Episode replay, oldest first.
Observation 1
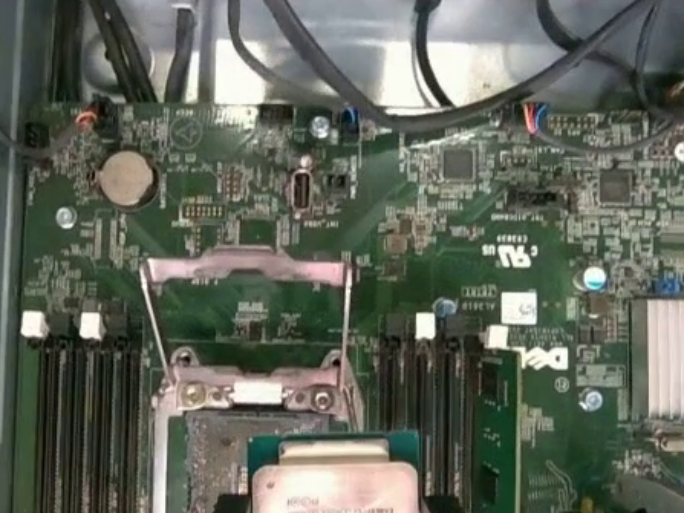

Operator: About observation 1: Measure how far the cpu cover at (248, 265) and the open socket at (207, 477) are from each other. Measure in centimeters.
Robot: 7.7
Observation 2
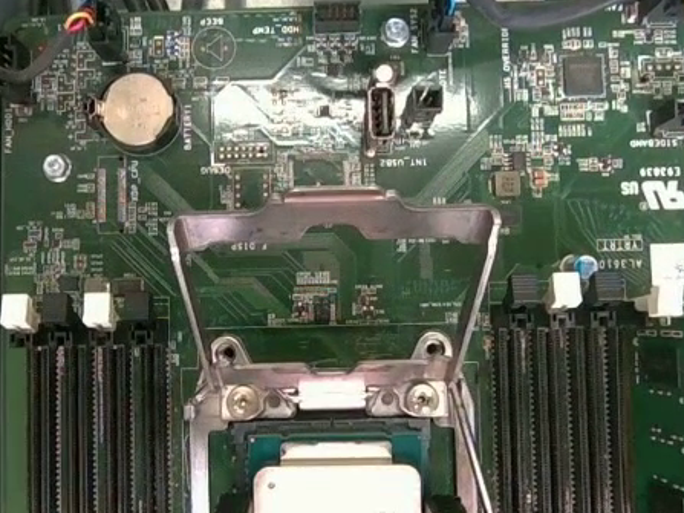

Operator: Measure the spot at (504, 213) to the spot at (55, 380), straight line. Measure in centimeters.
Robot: 12.8
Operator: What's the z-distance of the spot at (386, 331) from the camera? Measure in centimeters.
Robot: 16.4
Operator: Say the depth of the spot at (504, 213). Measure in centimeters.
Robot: 16.8
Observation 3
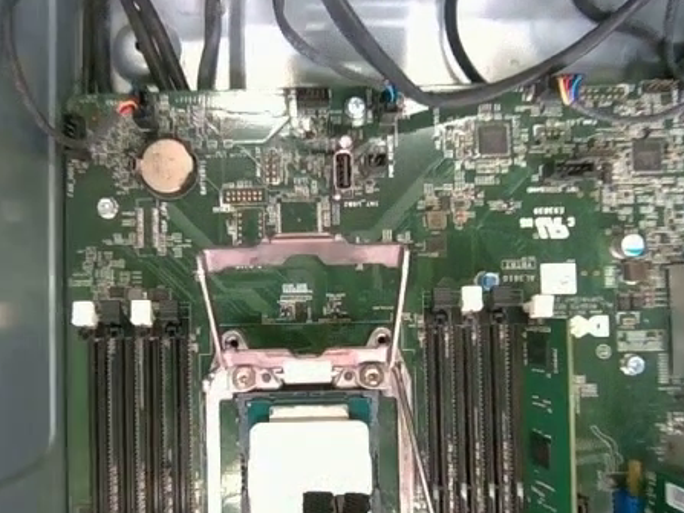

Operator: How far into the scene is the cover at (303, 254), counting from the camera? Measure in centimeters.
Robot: 22.7
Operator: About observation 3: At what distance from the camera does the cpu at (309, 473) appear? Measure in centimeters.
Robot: 21.1
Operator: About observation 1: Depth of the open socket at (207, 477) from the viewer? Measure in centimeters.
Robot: 21.0
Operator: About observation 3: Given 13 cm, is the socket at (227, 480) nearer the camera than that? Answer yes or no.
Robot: no
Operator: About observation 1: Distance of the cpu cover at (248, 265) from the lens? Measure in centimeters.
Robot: 21.9
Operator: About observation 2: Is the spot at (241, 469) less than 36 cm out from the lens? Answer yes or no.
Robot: yes
